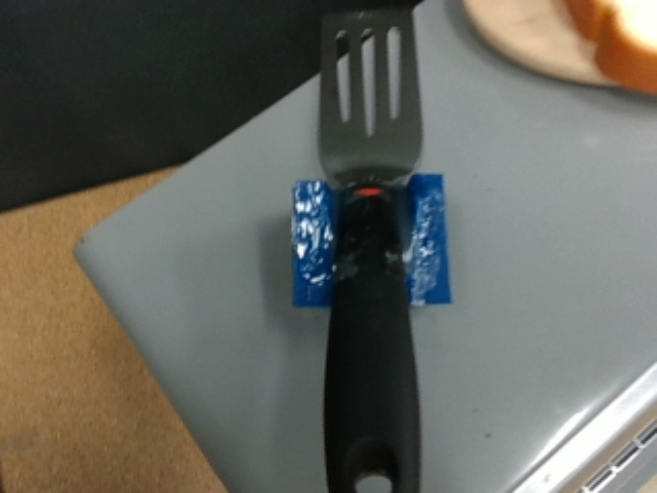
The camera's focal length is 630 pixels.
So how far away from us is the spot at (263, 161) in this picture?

10.3 inches.

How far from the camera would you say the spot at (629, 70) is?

9.3 inches.

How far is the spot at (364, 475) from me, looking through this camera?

6.1 inches.

